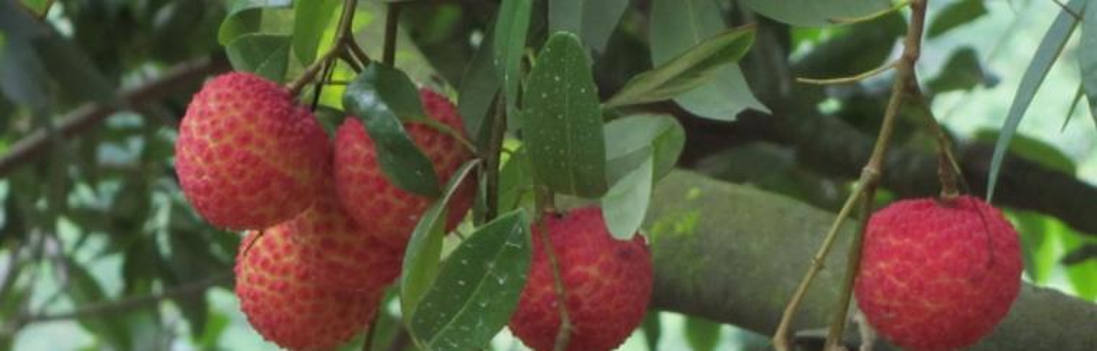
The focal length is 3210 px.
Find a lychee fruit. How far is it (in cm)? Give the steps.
Location: (386, 195)
Edge pixels: (347, 211), (462, 129)
Span in the image = sqrt((462 - 347)^2 + (211 - 129)^2) = 141 px
Actual span ≈ 3.2 cm
Depth = focal length * actual span / span in the image = 3210 * 3.2 / 141 = 72.9 cm
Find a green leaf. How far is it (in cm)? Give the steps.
Location: (565, 120)
Edge pixels: (553, 35), (573, 194)
Span in the image = sqrt((573 - 553)^2 + (194 - 35)^2) = 160 px
Actual span ≈ 3.5 cm
Depth = focal length * actual span / span in the image = 3210 * 3.5 / 160 = 70.2 cm
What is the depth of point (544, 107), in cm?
69.3
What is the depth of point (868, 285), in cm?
71.8
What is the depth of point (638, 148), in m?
0.722
